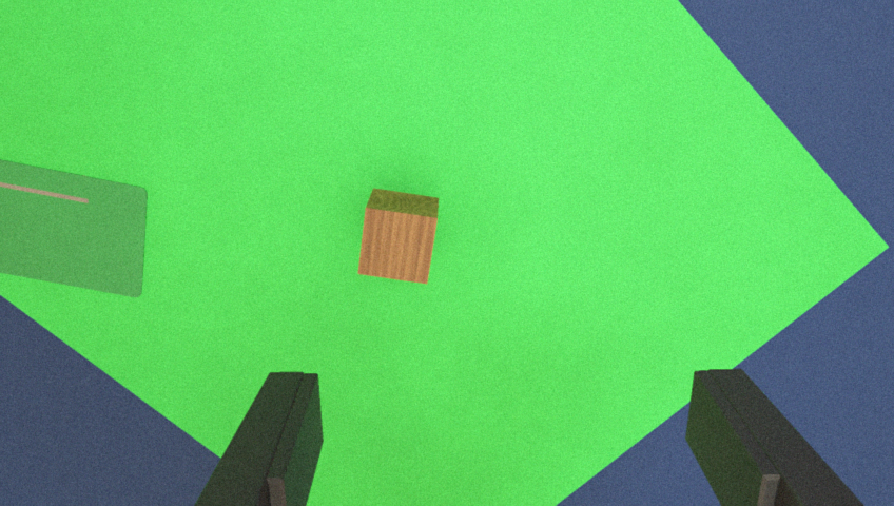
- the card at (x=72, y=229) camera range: 317 mm
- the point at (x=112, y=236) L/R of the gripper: left
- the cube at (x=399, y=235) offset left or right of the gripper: left: 29 mm
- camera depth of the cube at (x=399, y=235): 287 mm
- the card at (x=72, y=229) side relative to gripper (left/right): left
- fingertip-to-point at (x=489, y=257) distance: 201 mm
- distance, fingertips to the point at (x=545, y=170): 197 mm
